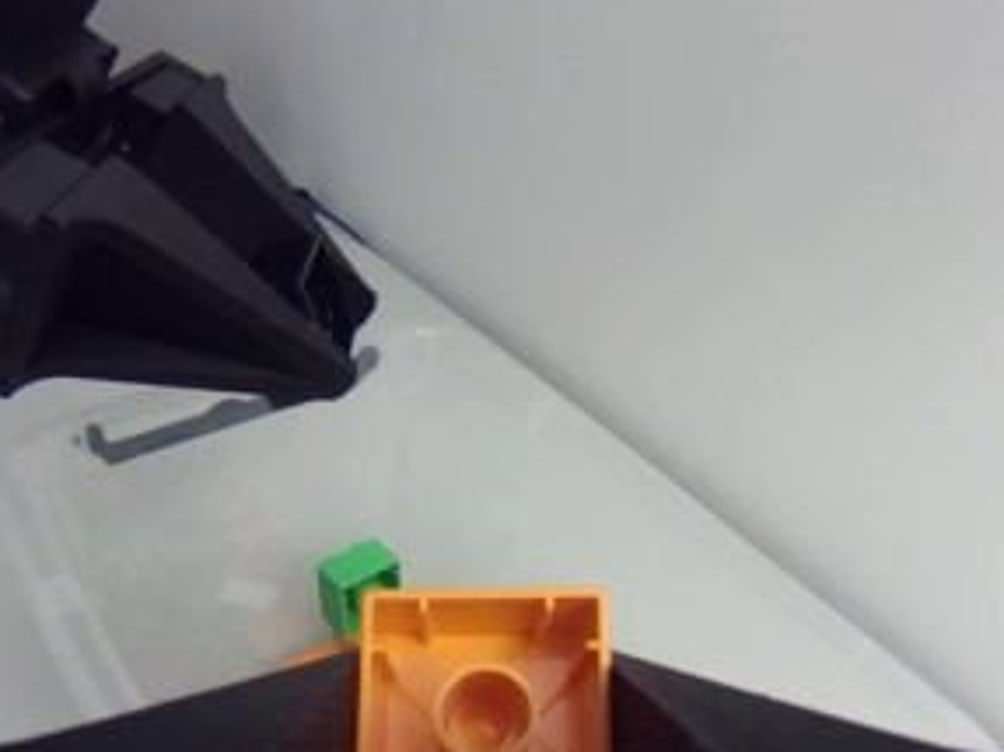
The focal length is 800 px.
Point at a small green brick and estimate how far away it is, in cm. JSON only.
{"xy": [362, 568], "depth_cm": 33.1}
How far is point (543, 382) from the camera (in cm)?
65.6
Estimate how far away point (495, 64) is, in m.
0.602
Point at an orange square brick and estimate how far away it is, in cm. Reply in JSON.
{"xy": [484, 662], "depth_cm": 9.6}
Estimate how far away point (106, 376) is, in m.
0.159
